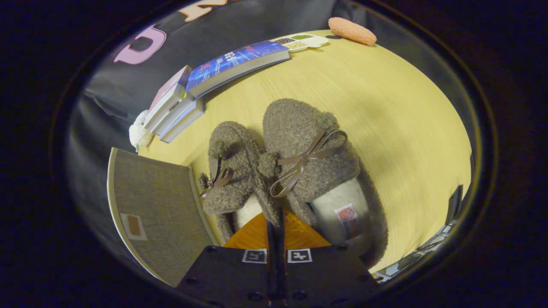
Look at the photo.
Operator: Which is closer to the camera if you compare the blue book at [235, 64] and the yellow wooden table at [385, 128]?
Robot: The yellow wooden table.
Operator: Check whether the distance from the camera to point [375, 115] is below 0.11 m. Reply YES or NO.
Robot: NO.
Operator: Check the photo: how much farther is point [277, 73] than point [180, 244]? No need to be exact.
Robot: About 0.13 m.
